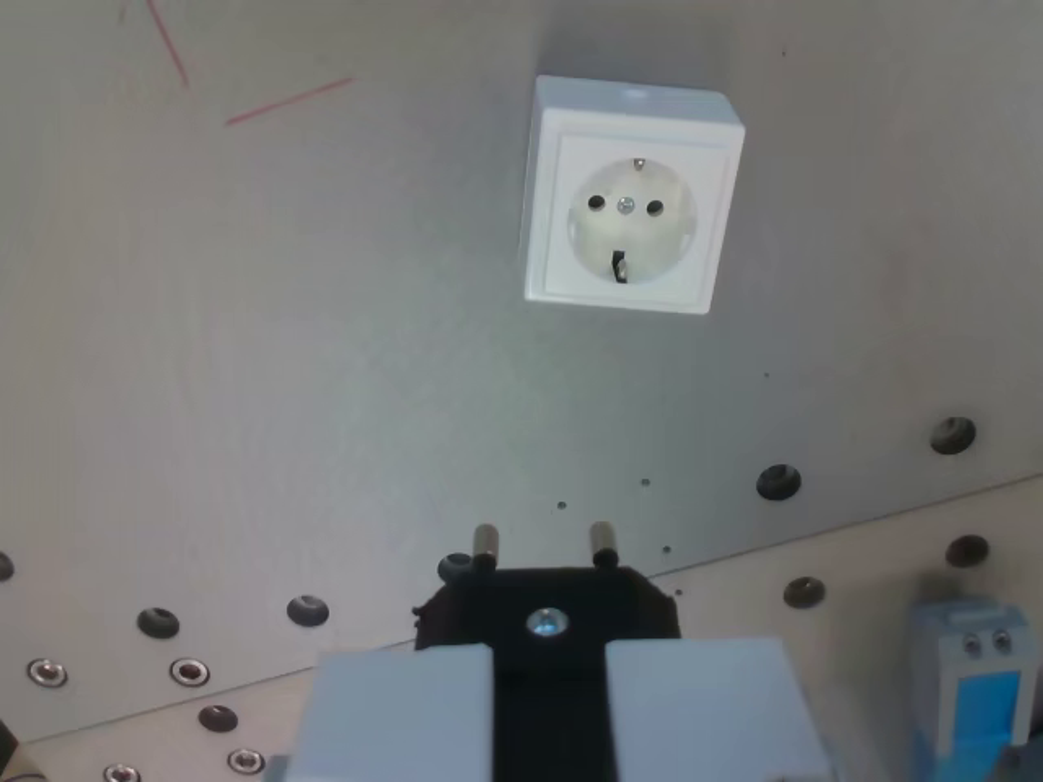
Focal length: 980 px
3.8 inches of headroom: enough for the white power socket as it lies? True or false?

true

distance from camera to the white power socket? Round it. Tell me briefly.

12 inches or so.

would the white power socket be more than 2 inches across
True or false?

true

